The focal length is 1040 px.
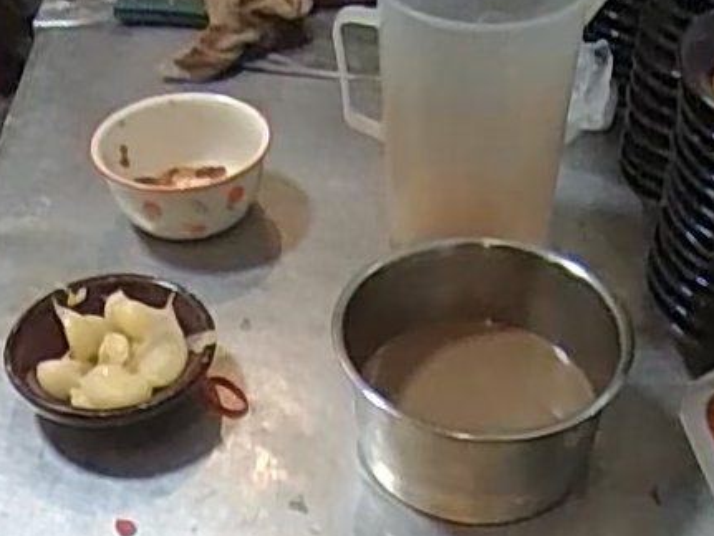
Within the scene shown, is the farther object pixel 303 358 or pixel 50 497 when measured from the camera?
pixel 303 358

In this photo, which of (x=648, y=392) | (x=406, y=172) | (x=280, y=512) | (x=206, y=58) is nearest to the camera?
(x=280, y=512)

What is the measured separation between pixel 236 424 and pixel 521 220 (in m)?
0.28

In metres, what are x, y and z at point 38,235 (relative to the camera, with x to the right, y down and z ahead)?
(-0.236, -0.024, 0.770)

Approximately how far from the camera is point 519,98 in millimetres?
652

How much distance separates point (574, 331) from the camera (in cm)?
60.9

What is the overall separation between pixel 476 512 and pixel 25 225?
41.1 cm

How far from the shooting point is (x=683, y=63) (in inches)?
24.21

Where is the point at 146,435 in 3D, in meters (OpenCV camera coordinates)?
(-0.125, 0.100, 0.621)

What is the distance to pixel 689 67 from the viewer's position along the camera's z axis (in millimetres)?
612

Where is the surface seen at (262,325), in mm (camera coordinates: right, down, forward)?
(-63, 38, 697)

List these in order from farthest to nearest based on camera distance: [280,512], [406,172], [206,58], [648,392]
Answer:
1. [206,58]
2. [406,172]
3. [648,392]
4. [280,512]

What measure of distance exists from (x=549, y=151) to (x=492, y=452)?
0.24 meters

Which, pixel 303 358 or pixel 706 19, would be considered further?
pixel 303 358

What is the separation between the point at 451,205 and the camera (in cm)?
78.5

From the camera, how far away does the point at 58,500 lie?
22.87 inches

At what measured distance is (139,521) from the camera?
1.878 feet

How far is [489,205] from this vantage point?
30.40 inches

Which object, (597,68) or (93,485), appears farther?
(597,68)

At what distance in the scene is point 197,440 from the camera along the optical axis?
620 mm

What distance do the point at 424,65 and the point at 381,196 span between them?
0.16 m

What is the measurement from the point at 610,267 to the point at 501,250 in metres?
0.15
